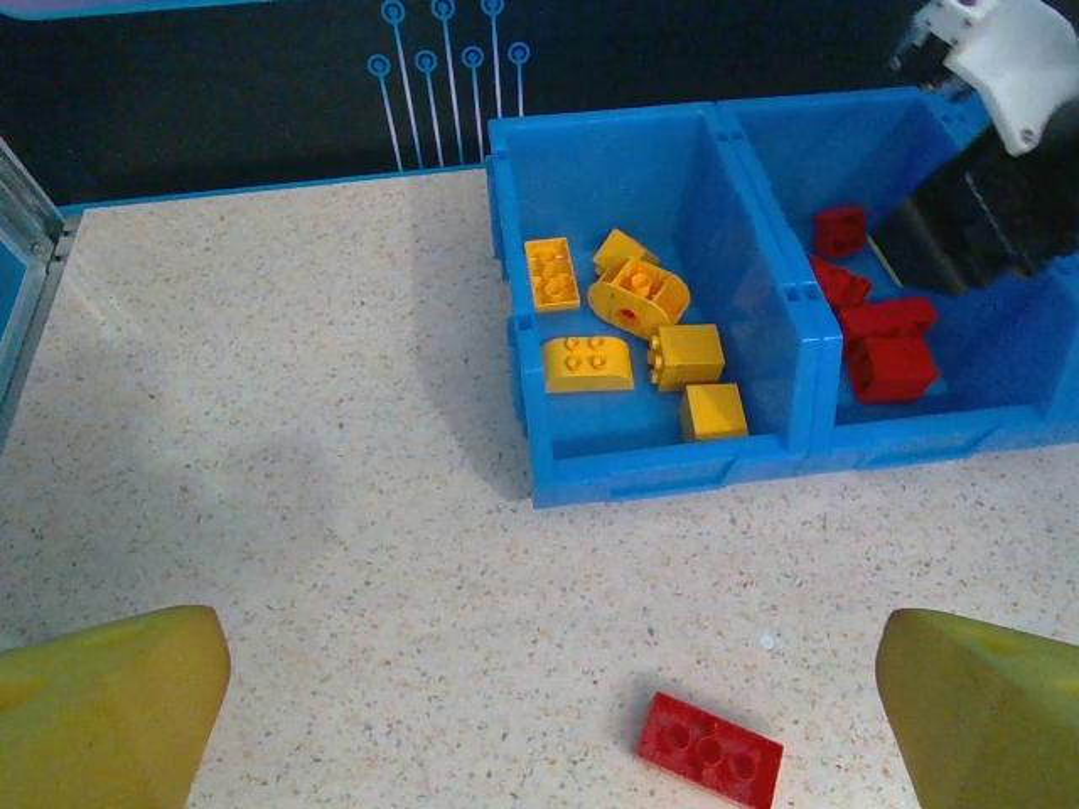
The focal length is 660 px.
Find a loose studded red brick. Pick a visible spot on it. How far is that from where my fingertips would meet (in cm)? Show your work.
Where the fingertips would meet: at (548, 644), depth ≈ 9.3 cm
Loose studded red brick: at (708, 752), depth ≈ 31.3 cm
Forward = object depth - fingertip depth = 31.3 - 9.3 = 22.0 cm
Right of the fingertips ≈ 8.0 cm
Down from the fingertips ≈ 13.3 cm
Distance = √(forward² + right² + down²) = √(22.0² + 8.0² + 13.3²) = 26.9 cm
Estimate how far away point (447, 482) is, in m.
0.411
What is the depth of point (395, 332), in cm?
47.6
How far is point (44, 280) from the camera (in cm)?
51.1
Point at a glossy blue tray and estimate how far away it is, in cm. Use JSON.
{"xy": [656, 477], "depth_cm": 36.1}
